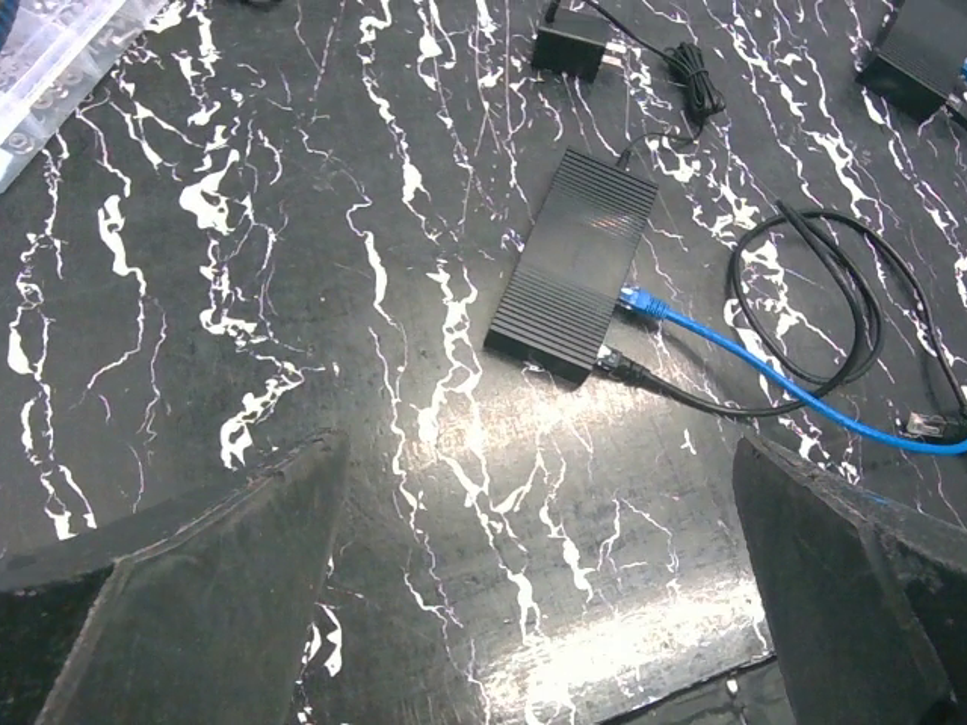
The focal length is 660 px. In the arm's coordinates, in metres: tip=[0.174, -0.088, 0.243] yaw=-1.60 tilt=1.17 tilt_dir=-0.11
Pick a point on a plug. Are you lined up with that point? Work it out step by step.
Plug: pixel (576, 49)
Going straight down, the gripper lands at: (468, 515)
Gap right in the image ≈ 0.063 m
Gap up in the image ≈ 0.315 m
Image right, in the arm's axes = (cos(yaw), sin(yaw)) = (cos(-1.60), sin(-1.60)) = (-0.029, -1.000)
Image up, in the arm's axes = (-sin(yaw), cos(yaw)) = (1.000, -0.029)
Move = gap right · image right + gap up · image up = 0.063 · (-0.029, -1.000) + 0.315 · (1.000, -0.029) = (0.313, -0.072) m
Goal = tip + move = (0.174, -0.088) + (0.313, -0.072) = (0.487, -0.160) m
Length of the move = √(0.313² + (-0.072)²) = 0.321 m
Lined up (within 0.02 m)? 0.321 ≥ 0.02, so no
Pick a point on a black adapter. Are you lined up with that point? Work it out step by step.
Black adapter: pixel (553, 316)
Going straight down, the gripper lands at: (468, 515)
Gap right in the image ≈ 0.046 m
Gap up in the image ≈ 0.114 m
Image right, in the arm's axes = (cos(yaw), sin(yaw)) = (cos(-1.60), sin(-1.60)) = (-0.029, -1.000)
Image up, in the arm's axes = (-sin(yaw), cos(yaw)) = (1.000, -0.029)
Move = gap right · image right + gap up · image up = 0.046 · (-0.029, -1.000) + 0.114 · (1.000, -0.029) = (0.113, -0.049) m
Goal = tip + move = (0.174, -0.088) + (0.113, -0.049) = (0.287, -0.137) m
Length of the move = √(0.113² + (-0.049)²) = 0.123 m
Lined up (within 0.02 m)? 0.123 ≥ 0.02, so no
